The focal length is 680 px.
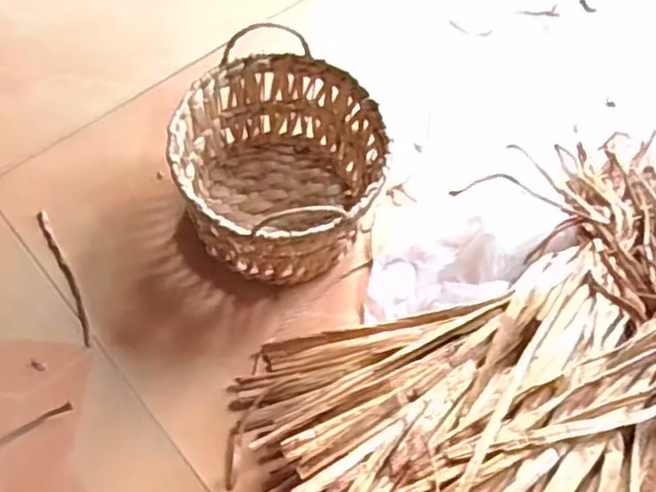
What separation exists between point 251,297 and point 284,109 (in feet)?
0.86

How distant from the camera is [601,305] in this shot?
0.83 metres

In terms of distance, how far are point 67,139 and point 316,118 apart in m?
0.36

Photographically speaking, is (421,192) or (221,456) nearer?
(221,456)

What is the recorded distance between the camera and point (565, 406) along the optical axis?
2.491ft

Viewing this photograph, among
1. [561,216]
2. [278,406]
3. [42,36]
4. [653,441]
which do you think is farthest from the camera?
[42,36]

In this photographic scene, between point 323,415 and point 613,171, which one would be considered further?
point 613,171

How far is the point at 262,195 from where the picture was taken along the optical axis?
95.3 centimetres

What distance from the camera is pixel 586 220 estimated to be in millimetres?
921

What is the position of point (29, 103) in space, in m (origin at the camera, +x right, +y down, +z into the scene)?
(-0.443, -0.211, 0.989)

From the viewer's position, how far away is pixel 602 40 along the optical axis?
115.6 cm

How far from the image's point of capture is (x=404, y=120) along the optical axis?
1.06 meters

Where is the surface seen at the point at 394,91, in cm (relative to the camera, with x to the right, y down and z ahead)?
(9.8, -23.1, 105.2)

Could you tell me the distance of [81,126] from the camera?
990 mm

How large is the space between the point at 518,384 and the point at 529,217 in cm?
24.3

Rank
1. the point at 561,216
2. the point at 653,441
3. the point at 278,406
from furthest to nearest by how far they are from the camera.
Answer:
the point at 561,216, the point at 278,406, the point at 653,441

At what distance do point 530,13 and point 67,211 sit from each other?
2.627 ft

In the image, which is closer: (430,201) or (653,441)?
(653,441)

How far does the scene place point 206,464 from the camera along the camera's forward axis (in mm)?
782

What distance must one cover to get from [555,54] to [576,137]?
162 mm

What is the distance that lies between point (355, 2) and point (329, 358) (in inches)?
26.37

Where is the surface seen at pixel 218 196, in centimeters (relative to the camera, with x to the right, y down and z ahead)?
(-15.3, -6.8, 94.0)

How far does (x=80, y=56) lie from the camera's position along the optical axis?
103.9cm
